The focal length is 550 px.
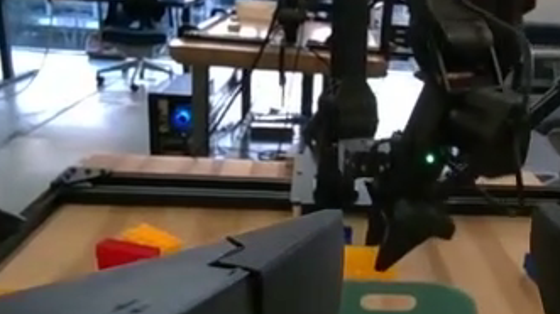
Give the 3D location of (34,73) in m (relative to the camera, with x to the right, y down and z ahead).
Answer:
(-1.770, -0.626, 4.422)

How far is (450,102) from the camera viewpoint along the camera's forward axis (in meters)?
0.50

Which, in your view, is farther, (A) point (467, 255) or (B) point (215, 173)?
(B) point (215, 173)

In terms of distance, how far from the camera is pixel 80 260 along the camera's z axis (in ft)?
2.15

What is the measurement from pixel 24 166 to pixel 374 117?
2600 millimetres

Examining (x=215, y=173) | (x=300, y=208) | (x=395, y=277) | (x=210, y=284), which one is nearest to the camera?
(x=210, y=284)

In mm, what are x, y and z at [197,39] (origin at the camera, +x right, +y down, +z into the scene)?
(-291, -432, 2083)

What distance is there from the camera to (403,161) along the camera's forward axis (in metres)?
0.54

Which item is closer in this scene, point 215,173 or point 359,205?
point 359,205

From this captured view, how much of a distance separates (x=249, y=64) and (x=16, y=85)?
285.5 cm

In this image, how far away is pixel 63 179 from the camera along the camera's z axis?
817mm

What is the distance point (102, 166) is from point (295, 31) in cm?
133.5

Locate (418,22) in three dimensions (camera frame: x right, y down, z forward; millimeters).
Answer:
(139, -135, 531)

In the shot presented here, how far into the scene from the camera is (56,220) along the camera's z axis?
0.74 metres

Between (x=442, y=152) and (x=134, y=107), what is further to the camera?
(x=134, y=107)

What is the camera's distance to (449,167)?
1.726 ft

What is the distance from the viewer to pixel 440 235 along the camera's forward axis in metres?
0.51

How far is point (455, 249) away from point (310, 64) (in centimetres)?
138.4

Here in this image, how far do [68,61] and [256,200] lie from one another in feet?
13.33

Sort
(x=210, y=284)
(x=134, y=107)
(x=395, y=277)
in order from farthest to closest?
(x=134, y=107), (x=395, y=277), (x=210, y=284)

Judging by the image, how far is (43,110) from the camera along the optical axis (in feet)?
12.41

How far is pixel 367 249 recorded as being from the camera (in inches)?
24.17

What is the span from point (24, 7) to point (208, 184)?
3.94 metres
